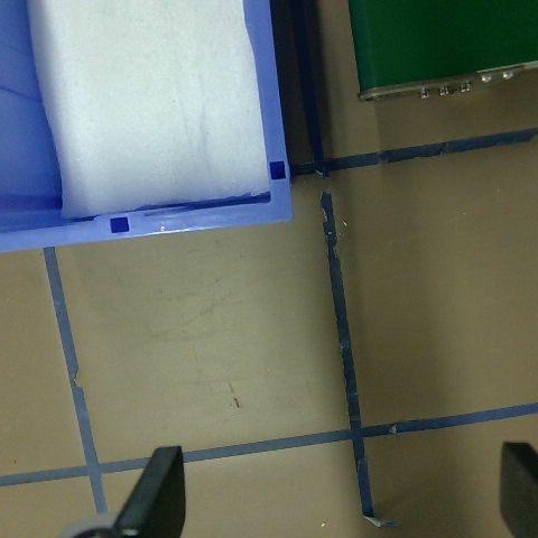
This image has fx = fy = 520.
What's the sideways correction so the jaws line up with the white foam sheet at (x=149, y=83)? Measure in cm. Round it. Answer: Should be 13 centimeters left.
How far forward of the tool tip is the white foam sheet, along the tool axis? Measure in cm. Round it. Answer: It's 25 centimeters.
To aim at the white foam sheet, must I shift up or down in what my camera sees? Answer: It's up.
